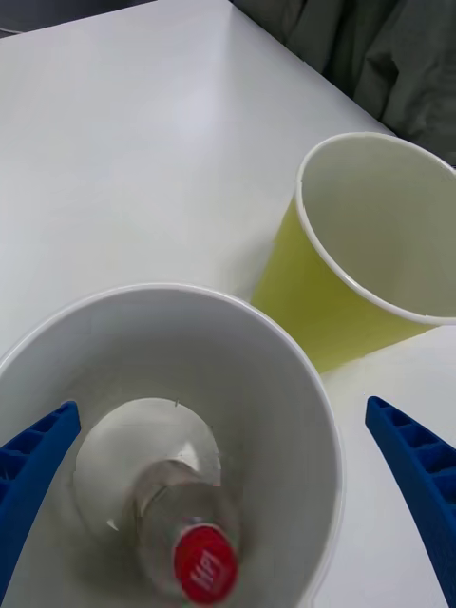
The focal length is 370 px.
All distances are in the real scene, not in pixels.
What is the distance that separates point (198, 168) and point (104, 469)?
1.468 feet

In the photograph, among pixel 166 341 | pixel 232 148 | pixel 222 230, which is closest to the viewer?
pixel 166 341

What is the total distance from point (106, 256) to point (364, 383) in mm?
379

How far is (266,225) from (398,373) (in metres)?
0.283

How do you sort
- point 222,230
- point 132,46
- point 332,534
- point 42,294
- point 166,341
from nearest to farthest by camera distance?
point 332,534 < point 166,341 < point 42,294 < point 222,230 < point 132,46

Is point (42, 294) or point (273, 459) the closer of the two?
point (273, 459)

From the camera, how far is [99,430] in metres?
0.387

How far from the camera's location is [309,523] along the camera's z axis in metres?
0.223

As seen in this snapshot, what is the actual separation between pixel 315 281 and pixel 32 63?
651 mm

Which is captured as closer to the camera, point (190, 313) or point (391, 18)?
point (190, 313)

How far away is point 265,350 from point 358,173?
24.2 cm

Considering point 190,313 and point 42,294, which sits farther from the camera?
point 42,294

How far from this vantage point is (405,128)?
0.690 m

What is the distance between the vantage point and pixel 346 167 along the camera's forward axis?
0.386 meters

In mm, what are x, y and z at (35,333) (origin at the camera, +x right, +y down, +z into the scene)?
(-110, 16, 214)

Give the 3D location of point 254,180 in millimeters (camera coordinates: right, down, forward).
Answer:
(44, -204, 603)

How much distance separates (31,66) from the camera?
62.7 centimetres

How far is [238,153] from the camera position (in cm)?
62.5

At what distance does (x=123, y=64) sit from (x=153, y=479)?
2.287 ft

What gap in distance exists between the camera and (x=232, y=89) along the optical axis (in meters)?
0.701

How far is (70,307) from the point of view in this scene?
0.225 meters

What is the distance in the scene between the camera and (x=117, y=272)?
0.482 metres

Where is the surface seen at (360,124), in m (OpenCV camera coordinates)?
(0.262, -0.355, 0.726)
